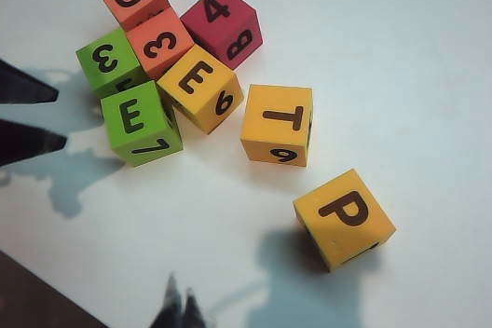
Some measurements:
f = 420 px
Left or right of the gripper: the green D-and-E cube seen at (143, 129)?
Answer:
The answer is left.
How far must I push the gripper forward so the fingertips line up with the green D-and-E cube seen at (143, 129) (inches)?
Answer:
Roughly 9.6 in ahead of the tips.
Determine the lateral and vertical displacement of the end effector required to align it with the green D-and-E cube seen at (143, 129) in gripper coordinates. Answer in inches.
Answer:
The gripper should go 2.4 in to the left and 3.7 in down.
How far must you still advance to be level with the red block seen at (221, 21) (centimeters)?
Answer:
Something like 31.4 cm.
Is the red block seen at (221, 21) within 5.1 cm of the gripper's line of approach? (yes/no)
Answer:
Yes.
